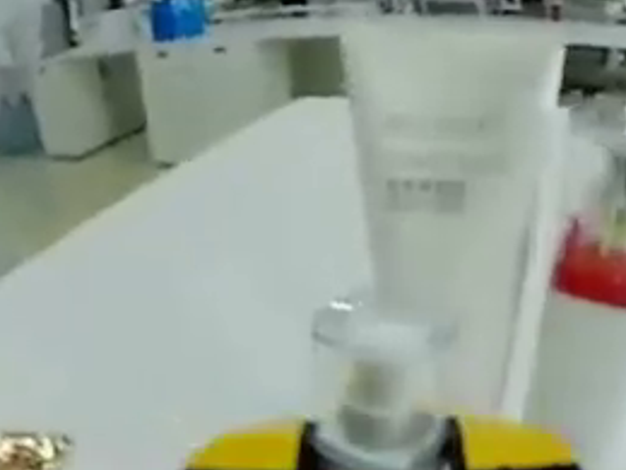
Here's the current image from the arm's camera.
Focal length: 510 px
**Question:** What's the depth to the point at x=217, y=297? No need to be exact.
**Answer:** 361 mm.

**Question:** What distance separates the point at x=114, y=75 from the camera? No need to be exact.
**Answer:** 3379 mm.

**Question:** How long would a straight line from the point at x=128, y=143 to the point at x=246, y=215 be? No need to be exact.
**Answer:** 3460 mm.

